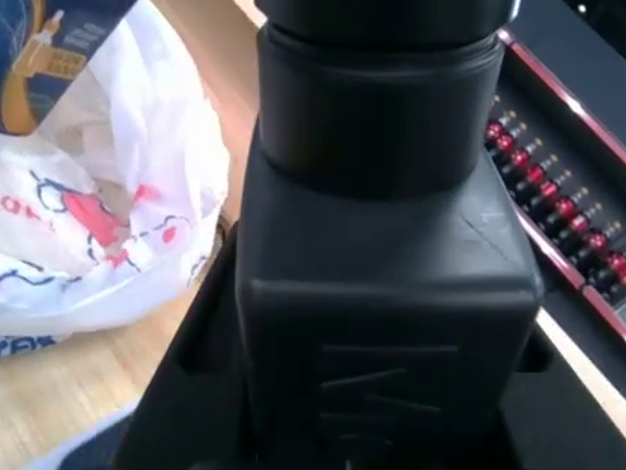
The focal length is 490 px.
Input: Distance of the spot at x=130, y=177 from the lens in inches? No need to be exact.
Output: 13 in.
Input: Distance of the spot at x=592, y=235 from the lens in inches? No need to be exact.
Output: 63 in.
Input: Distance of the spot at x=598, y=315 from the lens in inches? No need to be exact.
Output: 63 in.
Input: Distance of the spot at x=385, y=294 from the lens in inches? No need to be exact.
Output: 2 in.
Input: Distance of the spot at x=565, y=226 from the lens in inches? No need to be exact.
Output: 64 in.
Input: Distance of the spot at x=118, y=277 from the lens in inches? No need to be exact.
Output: 8 in.
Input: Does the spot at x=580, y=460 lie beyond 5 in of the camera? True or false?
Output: False.
